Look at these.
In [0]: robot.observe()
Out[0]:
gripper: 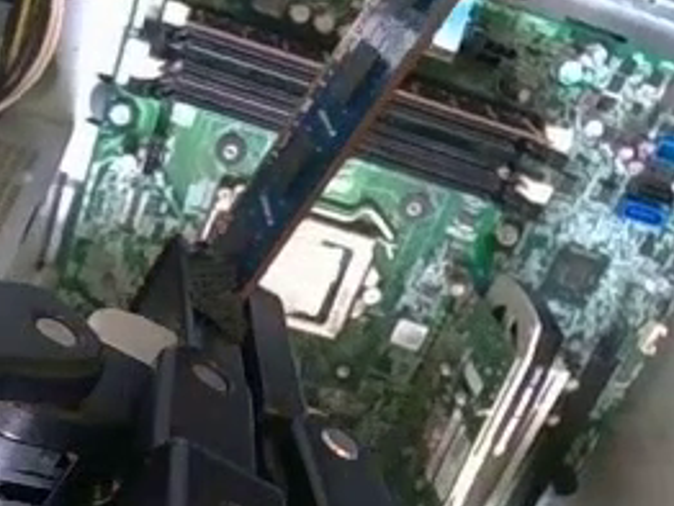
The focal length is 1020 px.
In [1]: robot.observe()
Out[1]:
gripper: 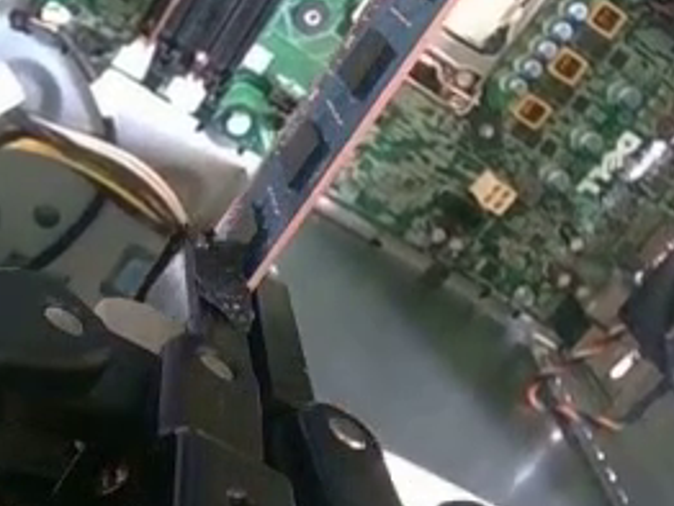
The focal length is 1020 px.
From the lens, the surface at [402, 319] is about 13.7 inches away.
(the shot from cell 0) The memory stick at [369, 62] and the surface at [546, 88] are 9.9 inches apart.
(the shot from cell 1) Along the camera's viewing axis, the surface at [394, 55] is 6.1 inches out.
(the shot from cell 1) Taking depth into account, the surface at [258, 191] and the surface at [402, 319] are 7.3 inches apart.
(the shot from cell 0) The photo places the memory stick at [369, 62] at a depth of 6.1 inches.
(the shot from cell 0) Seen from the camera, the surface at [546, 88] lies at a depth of 15.5 inches.
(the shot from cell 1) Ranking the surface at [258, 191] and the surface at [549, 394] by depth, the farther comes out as the surface at [549, 394].
